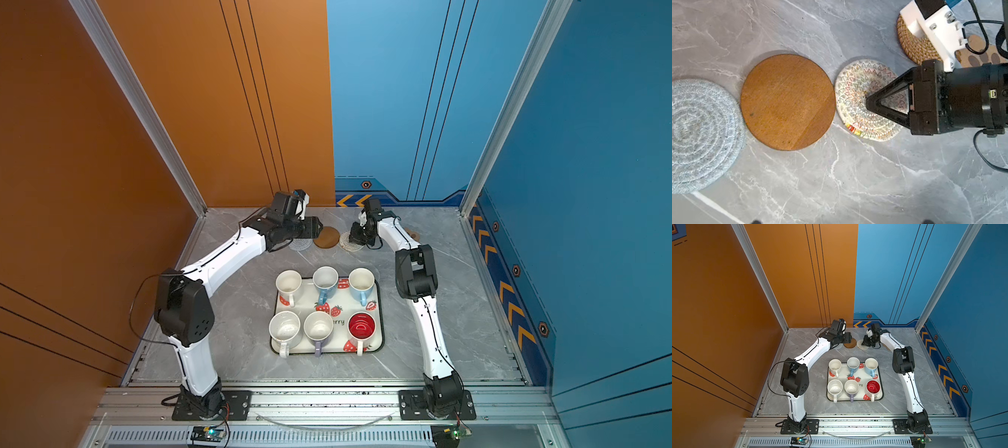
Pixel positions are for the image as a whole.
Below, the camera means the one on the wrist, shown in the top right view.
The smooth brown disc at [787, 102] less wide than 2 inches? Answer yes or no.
no

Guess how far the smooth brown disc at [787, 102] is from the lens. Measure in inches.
11.3 inches

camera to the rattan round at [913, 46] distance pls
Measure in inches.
14.9 inches

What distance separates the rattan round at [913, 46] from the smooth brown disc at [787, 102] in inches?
8.3 inches

